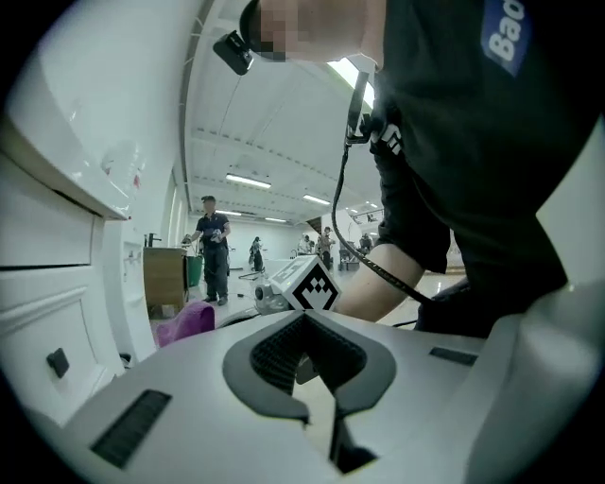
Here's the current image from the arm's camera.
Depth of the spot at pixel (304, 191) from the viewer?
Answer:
464.2 cm
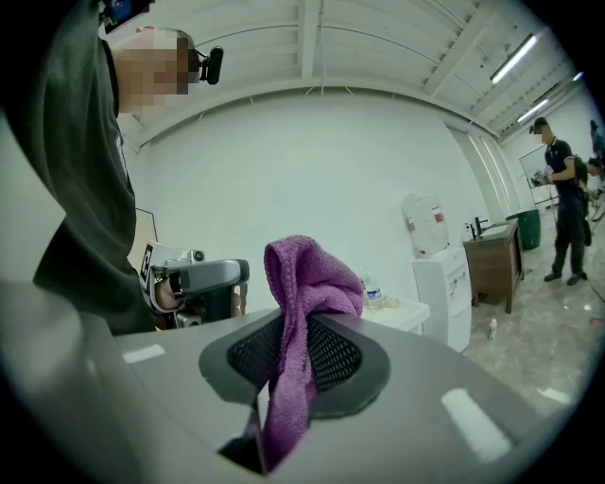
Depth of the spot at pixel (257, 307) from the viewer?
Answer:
88.6 cm
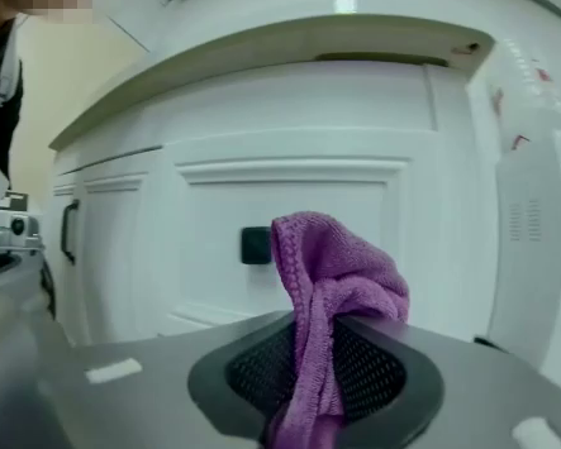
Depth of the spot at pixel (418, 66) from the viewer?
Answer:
13.4 cm
